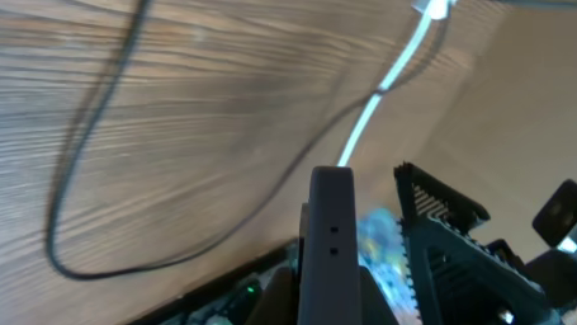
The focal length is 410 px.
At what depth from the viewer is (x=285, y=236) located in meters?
0.671

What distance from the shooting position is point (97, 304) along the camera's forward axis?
1.347ft

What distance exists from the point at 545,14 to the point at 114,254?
0.822m

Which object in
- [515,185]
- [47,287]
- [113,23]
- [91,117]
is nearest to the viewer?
[113,23]

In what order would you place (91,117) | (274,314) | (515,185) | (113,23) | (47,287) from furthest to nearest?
(515,185) > (47,287) > (91,117) > (113,23) > (274,314)

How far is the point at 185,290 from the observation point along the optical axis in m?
0.530

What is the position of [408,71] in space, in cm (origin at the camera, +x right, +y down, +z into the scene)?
(18.0, -13.6, 60.1)

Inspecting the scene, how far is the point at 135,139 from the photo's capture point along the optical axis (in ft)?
1.014

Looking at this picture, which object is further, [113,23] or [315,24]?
[315,24]

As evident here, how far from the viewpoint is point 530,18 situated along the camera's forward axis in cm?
75.8

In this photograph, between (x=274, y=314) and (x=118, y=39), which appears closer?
(x=274, y=314)

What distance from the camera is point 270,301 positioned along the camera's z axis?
75 millimetres

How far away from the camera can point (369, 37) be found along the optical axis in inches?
18.07

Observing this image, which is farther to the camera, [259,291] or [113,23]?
[259,291]

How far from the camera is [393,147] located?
790mm

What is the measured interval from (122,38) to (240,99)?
0.432 ft

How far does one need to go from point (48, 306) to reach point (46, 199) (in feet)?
0.420

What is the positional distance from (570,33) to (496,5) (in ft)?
0.510

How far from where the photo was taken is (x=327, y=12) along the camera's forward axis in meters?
0.374

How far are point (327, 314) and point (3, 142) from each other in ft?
0.790

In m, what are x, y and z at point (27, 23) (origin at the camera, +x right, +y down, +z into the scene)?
(-0.130, -0.070, 0.209)

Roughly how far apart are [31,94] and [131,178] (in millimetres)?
113

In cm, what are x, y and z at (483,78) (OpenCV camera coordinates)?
(40.8, -17.6, 83.1)
